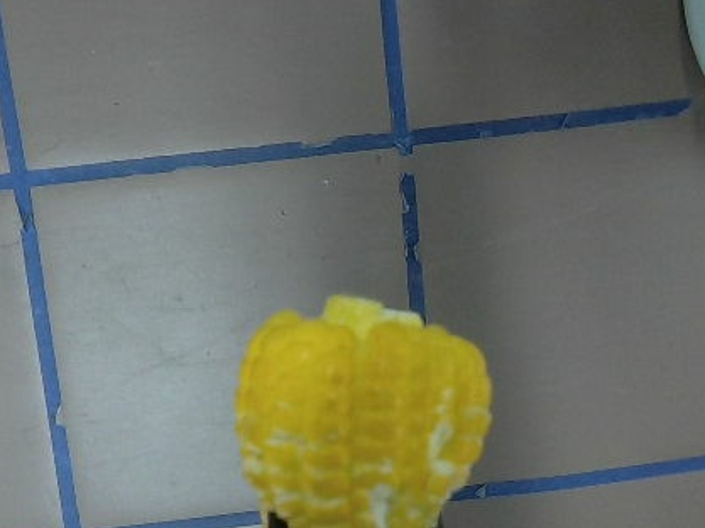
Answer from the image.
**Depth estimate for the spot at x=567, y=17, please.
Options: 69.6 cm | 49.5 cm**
49.5 cm

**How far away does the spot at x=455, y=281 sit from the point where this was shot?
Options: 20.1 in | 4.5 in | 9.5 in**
20.1 in

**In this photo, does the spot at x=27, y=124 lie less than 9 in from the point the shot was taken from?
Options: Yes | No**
No

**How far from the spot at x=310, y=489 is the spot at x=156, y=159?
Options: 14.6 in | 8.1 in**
14.6 in

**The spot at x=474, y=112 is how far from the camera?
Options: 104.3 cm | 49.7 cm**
49.7 cm

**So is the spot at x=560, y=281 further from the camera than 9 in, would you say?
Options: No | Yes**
Yes

